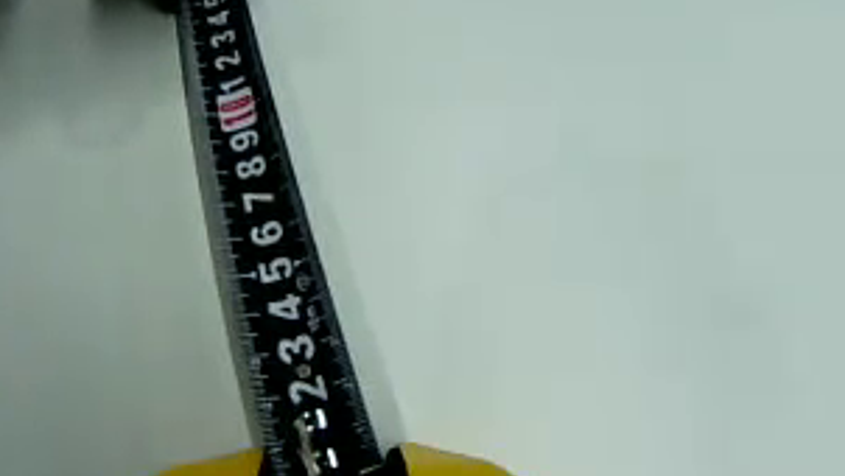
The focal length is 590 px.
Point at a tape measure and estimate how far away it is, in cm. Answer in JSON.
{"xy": [300, 382], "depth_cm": 12.1}
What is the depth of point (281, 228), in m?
0.14
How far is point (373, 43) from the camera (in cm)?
19.0
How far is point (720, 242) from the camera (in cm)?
14.5
